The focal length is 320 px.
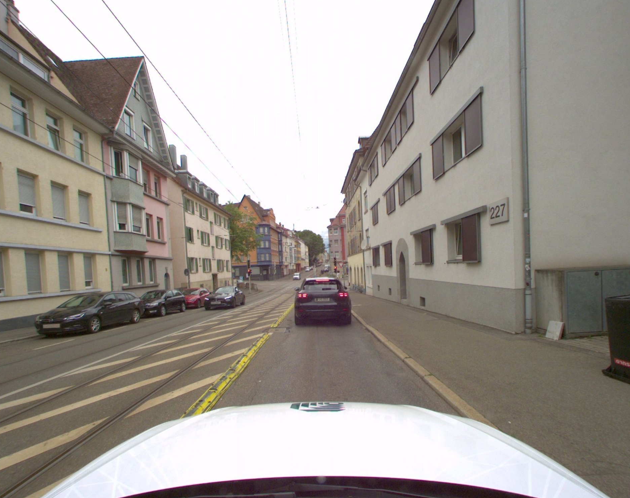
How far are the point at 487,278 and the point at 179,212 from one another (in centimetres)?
2848

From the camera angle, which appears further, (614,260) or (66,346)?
(66,346)

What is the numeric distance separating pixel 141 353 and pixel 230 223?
4733 centimetres

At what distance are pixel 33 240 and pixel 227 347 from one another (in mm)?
12065

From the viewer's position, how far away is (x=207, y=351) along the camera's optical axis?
737cm

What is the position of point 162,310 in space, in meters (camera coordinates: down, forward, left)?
(3.22, 17.02, 8.09)

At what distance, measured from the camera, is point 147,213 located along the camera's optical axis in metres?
24.3

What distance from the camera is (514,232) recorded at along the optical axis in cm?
713

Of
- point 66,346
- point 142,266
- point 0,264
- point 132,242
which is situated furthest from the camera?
point 142,266

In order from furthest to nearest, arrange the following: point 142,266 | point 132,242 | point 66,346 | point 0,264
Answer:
point 142,266 > point 132,242 > point 0,264 > point 66,346

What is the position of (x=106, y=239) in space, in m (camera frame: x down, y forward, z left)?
(-0.51, 18.96, 12.14)

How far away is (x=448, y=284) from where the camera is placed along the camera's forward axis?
10468 millimetres

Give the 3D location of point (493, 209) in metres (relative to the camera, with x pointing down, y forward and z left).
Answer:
(-0.89, 7.84, -4.22)

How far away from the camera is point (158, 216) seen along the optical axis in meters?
26.0

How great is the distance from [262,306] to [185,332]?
1122 centimetres

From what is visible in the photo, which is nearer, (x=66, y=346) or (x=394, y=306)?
(x=66, y=346)

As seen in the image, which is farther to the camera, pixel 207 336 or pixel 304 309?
pixel 304 309

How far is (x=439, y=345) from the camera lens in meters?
6.77

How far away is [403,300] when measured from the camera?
16444 millimetres

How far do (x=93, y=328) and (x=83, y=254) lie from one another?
7.31 metres

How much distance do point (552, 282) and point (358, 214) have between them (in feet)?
85.1

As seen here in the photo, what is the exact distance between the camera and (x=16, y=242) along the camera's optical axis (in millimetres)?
13176

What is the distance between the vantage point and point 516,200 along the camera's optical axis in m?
7.17
